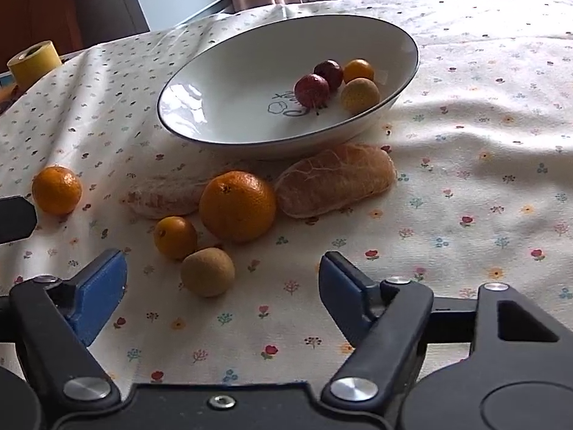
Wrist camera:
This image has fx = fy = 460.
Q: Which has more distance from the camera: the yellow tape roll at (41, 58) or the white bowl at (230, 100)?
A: yellow tape roll
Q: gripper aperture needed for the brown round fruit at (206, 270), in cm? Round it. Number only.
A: 3
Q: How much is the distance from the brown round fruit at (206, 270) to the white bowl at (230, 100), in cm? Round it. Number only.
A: 20
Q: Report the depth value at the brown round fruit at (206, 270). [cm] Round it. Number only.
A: 23
